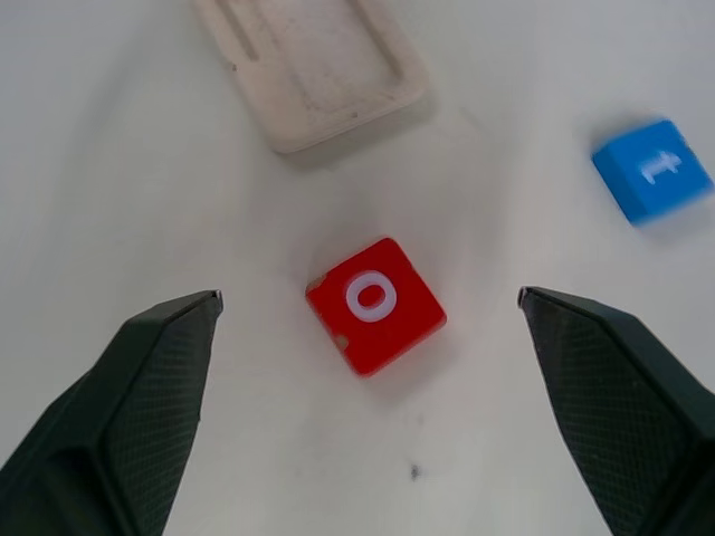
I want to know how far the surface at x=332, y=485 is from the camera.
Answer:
0.14 metres
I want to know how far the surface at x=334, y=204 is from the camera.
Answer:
0.17 metres
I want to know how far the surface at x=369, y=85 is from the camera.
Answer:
0.18 metres
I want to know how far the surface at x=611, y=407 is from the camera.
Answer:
0.07 metres
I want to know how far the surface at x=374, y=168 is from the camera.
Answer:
0.17 metres
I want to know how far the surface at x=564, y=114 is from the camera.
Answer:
0.18 metres
